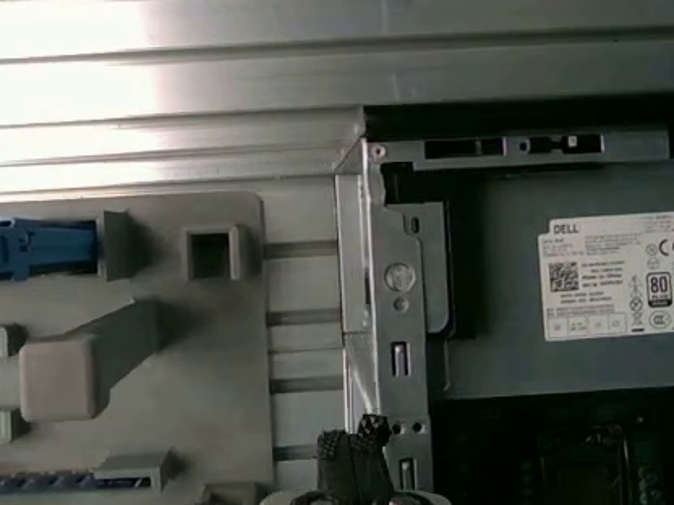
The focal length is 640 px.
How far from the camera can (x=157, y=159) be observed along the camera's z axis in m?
0.37

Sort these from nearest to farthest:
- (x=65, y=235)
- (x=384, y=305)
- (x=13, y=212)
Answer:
(x=384, y=305)
(x=65, y=235)
(x=13, y=212)

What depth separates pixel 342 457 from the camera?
0.16 m

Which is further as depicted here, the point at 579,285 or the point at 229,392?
the point at 229,392

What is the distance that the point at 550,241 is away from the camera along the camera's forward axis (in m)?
0.23

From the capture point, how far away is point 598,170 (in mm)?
227

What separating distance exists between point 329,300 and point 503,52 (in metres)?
0.18

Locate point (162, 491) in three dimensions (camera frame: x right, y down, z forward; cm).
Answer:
(-10.0, 13.7, 37.3)

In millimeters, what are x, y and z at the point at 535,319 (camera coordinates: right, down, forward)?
(69, 23, 228)

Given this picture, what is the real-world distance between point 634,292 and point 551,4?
8.83 inches

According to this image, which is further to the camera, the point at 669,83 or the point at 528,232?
the point at 669,83

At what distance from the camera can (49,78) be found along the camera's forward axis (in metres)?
0.36

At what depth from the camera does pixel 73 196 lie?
369 mm

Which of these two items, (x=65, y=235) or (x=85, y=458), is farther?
(x=85, y=458)

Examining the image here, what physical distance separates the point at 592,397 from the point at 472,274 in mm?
194

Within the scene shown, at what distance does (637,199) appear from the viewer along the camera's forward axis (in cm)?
22.8

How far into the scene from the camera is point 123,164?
1.216ft

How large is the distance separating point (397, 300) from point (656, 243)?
0.317ft

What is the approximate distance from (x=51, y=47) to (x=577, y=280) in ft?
1.04

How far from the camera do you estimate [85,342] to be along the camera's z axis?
233 mm

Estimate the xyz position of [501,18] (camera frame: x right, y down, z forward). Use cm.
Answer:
(9.9, -14.1, 38.0)

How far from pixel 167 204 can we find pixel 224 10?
0.12 meters

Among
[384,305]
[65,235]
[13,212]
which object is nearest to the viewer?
[384,305]
